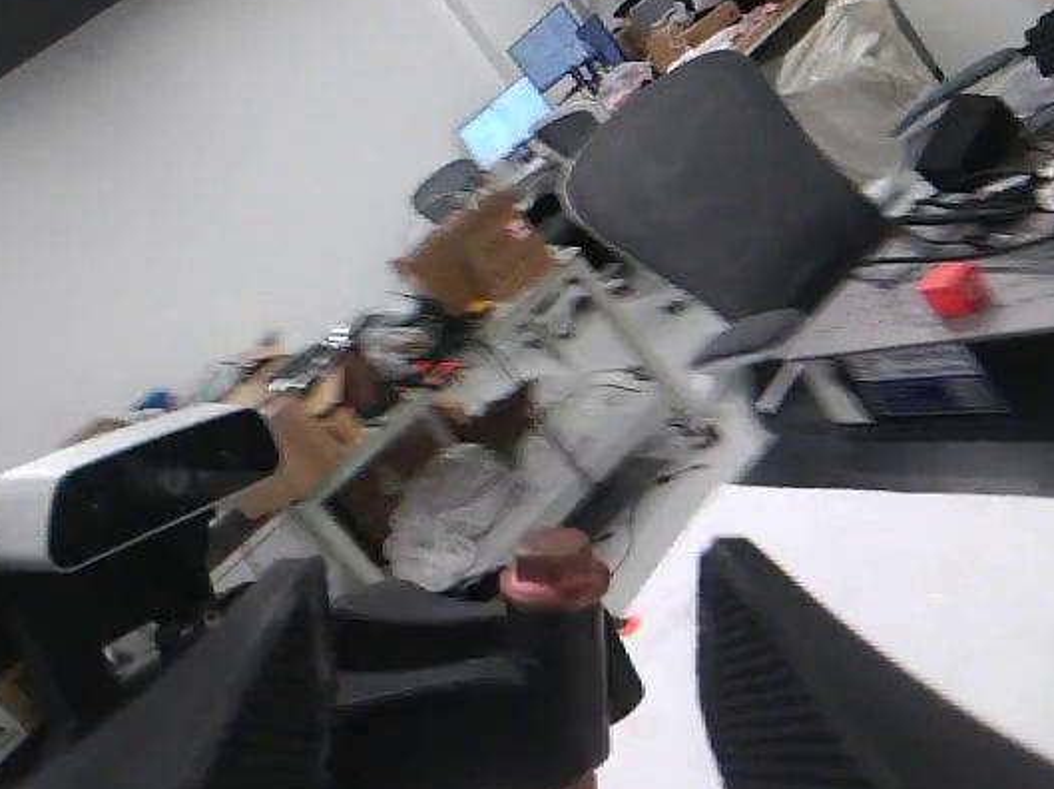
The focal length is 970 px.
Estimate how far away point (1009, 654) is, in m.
0.508
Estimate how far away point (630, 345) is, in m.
2.453
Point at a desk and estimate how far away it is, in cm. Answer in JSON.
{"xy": [1003, 317], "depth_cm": 66.4}
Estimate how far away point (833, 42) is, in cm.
248.3
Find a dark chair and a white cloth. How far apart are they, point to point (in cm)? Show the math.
Dark chair: pixel (718, 194), depth ~ 147.5 cm
White cloth: pixel (975, 586), depth ~ 56.2 cm
Gap in the image plane ~ 36.7 cm
Depth gap = 147.5 - 56.2 = 91.3 cm
Straight-line distance = sqrt(gap in the image plane**2 + depth gap**2) = sqrt(36.7**2 + 91.3**2) = 98.4 cm
